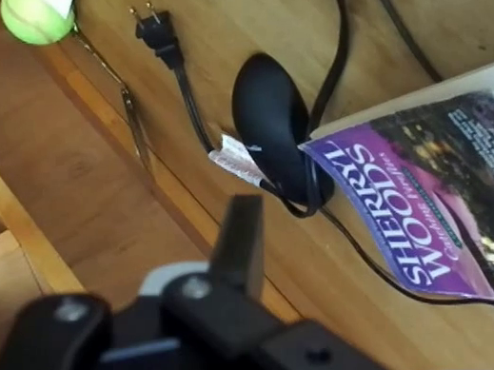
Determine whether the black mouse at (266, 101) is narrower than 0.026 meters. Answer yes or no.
No
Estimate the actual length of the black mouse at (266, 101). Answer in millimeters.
Probably 92 millimeters.
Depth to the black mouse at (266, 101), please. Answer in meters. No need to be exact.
It's about 0.42 meters away.
